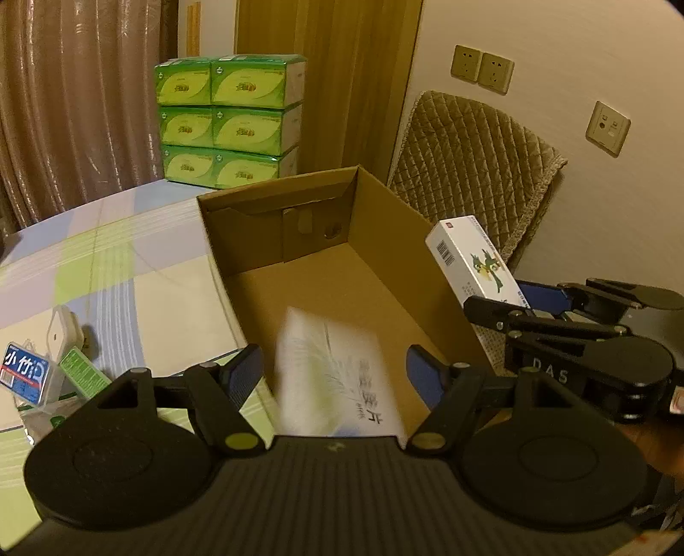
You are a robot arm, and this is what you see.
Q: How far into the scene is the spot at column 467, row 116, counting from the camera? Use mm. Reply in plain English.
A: The z-distance from the camera to the spot at column 467, row 116 is 639 millimetres.
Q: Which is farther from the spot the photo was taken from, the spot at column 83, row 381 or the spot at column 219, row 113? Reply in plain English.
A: Of the spot at column 83, row 381 and the spot at column 219, row 113, the one with the larger depth is the spot at column 219, row 113.
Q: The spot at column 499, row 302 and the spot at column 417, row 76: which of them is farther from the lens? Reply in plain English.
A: Between the spot at column 499, row 302 and the spot at column 417, row 76, the more distant from the lens is the spot at column 417, row 76.
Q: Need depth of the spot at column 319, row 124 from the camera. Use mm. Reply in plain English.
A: The spot at column 319, row 124 sits 729 millimetres from the camera.
